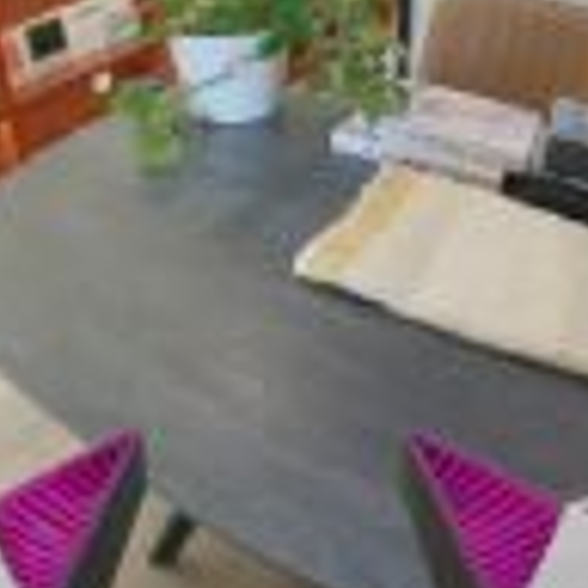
Input: Depth reading at the grey table at (223,346)?
Output: 15.9 inches
Input: The pale yellow towel at (486,266) is less than 38 inches from camera, true? Write 1 for yes and 0 for no.
Output: 1
Input: Estimate the camera's range to the spot at (223,180).
Output: 23.1 inches
Input: How far into the scene is the spot at (107,27), counting from the camera?
Output: 69.8 inches
Input: please estimate depth for the spot at (223,70)
Output: 25.2 inches
Input: depth of the spot at (523,578)
Output: 3.3 inches
Input: What distance separates the spot at (413,143) from the camera?
Output: 23.2 inches
